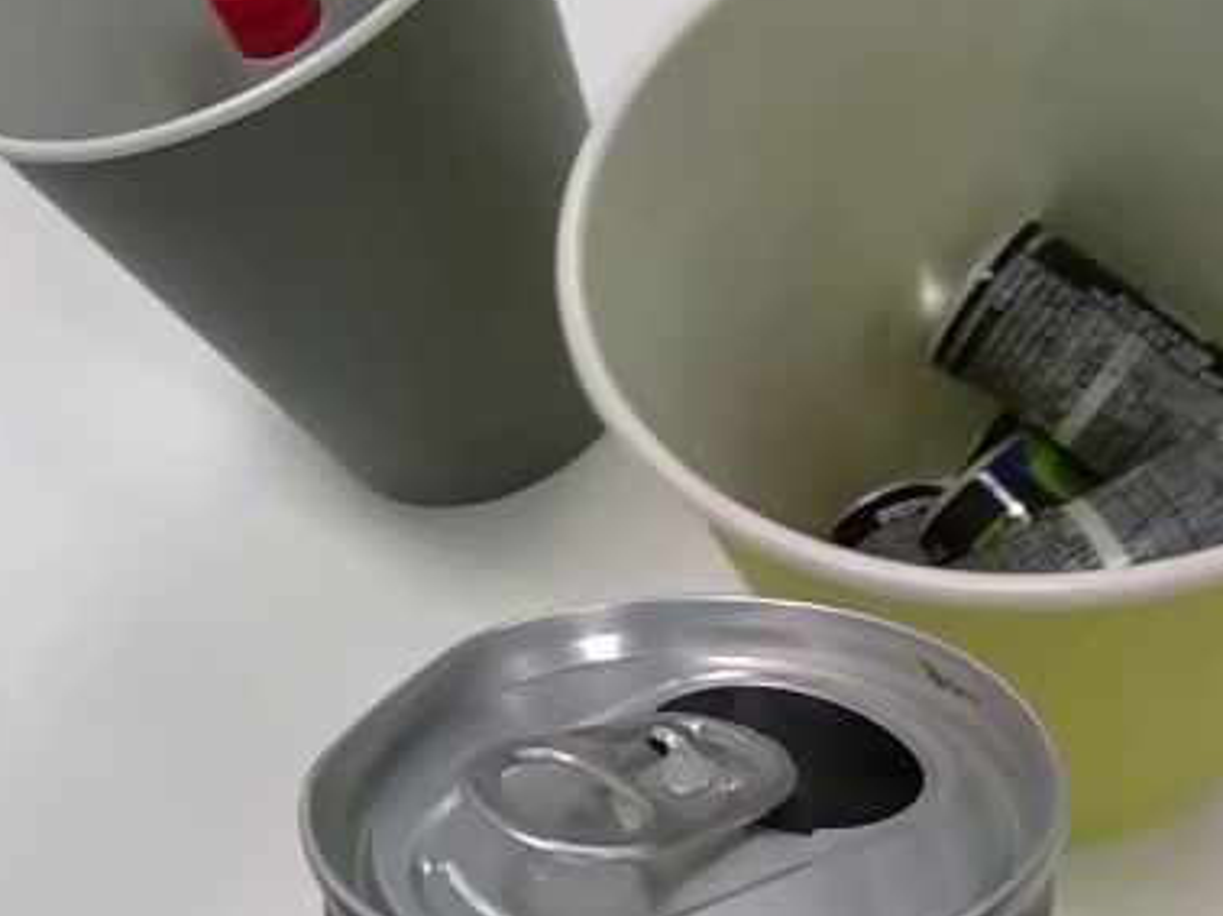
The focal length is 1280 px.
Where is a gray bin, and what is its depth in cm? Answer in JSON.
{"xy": [286, 105], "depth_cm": 34.2}
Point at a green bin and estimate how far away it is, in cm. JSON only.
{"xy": [1114, 703], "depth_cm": 28.3}
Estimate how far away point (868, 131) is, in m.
0.359
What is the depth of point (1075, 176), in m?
0.373
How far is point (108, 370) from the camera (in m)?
0.648
